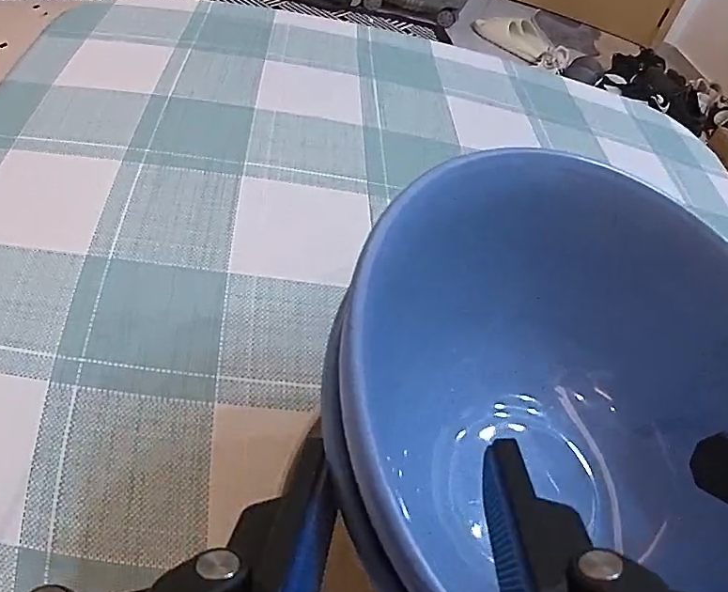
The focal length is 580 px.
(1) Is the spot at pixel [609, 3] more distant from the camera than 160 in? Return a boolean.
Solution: false
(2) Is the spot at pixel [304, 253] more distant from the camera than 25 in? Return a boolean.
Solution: false
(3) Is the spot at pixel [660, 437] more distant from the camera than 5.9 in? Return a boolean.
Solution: true
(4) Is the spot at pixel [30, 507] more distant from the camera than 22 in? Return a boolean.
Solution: false
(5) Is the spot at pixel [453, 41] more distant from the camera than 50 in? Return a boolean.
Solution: true
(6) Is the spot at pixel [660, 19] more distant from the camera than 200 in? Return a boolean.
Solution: false
